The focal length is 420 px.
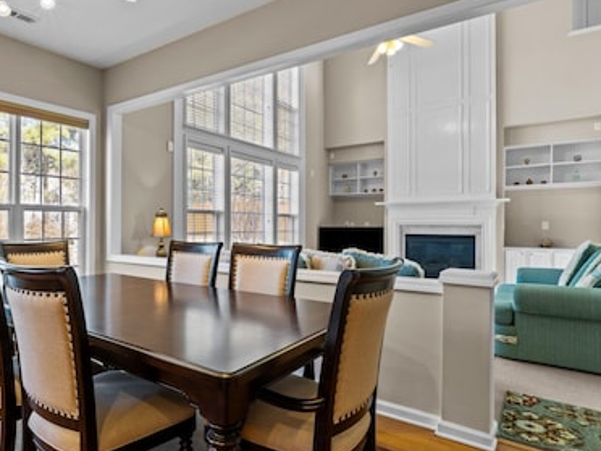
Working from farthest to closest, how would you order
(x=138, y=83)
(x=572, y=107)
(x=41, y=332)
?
(x=572, y=107), (x=138, y=83), (x=41, y=332)

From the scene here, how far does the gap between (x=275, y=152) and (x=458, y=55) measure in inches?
120

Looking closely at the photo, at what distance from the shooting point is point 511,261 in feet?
22.8

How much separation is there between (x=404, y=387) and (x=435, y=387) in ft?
0.57

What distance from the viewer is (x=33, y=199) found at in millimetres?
3384

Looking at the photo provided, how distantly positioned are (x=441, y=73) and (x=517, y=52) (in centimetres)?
109

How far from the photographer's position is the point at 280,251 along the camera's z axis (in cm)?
244

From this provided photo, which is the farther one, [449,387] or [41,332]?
[449,387]

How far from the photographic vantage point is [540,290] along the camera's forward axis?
3778 millimetres

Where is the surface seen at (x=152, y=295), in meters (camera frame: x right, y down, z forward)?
(-0.83, 0.39, 2.20)

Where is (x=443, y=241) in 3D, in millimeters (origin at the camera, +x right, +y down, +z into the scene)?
(2077, 246, 6958)

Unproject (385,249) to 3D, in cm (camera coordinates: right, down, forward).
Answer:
(132, 41, 742)

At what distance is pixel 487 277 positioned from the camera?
2.39 meters

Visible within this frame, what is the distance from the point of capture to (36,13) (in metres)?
2.85

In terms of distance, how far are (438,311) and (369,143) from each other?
580cm

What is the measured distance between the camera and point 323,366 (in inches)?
51.7

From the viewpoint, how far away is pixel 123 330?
1.49 metres

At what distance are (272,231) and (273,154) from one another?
125cm

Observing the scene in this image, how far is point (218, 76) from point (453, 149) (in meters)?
4.57

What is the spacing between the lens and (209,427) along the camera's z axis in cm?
119

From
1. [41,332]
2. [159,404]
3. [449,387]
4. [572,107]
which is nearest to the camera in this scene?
[41,332]

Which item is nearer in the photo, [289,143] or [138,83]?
[138,83]
